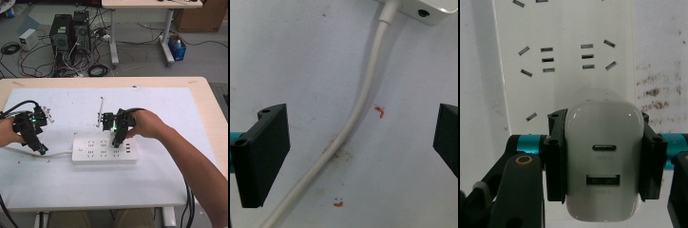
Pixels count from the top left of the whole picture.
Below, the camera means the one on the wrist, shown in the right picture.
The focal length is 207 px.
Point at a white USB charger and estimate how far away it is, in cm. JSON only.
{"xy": [602, 166], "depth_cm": 8.4}
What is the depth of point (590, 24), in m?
0.13
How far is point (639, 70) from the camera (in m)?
0.16
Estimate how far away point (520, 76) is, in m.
0.13
